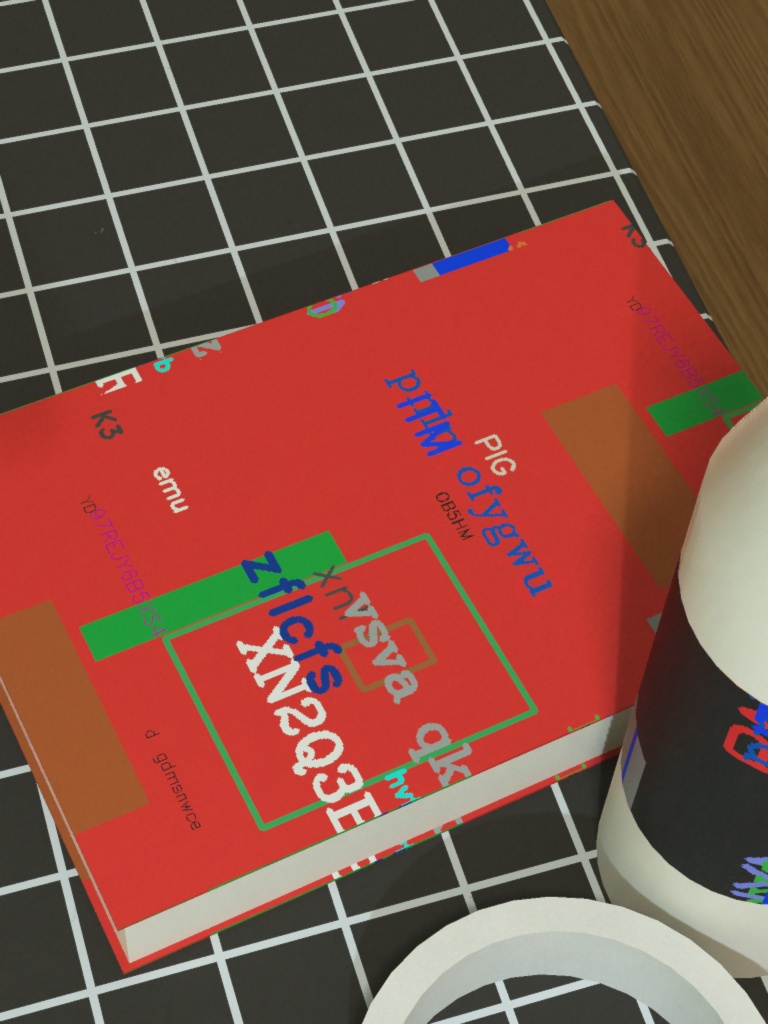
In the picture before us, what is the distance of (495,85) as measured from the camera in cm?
62.2

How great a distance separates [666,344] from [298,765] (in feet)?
0.51

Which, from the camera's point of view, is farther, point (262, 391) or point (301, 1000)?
point (262, 391)

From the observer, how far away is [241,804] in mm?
452

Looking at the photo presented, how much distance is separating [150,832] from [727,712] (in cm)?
13.7

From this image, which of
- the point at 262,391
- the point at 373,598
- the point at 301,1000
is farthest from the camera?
the point at 262,391

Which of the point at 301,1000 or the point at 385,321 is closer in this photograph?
the point at 301,1000

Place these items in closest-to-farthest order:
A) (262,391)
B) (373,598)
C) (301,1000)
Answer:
(301,1000) → (373,598) → (262,391)

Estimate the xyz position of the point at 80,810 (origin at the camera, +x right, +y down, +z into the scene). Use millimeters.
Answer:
(-67, 65, 449)

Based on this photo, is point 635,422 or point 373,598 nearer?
point 373,598

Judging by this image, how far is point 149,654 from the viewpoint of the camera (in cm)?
47.3

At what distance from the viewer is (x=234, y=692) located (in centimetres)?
46.8

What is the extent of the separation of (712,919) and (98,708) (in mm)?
144

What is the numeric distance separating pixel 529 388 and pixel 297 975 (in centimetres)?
16.1

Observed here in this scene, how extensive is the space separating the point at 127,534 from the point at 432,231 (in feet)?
0.49

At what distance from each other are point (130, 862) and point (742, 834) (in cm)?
13.2

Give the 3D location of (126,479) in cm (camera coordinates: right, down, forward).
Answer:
(-6.3, -0.8, 50.1)

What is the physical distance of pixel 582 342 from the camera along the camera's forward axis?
533 mm

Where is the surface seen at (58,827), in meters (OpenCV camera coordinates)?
(-0.075, 0.073, 0.472)

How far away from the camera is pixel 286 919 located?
1.520ft

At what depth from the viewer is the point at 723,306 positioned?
1443mm

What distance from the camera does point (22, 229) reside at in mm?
579

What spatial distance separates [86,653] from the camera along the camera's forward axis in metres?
0.47
